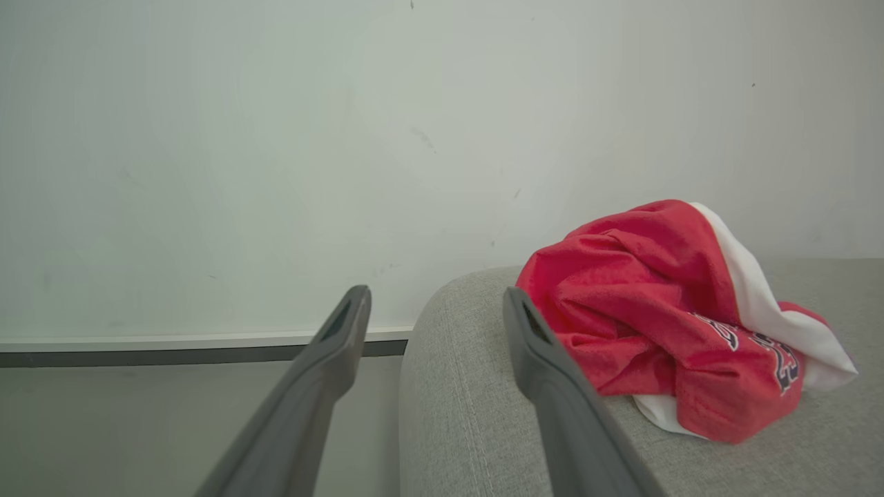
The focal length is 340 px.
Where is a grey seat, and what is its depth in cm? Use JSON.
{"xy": [471, 451], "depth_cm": 20.1}
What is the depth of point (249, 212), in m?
0.514
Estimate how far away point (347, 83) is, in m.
0.446
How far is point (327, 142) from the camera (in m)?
0.480
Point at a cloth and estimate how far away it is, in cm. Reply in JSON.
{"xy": [677, 332], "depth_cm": 16.7}
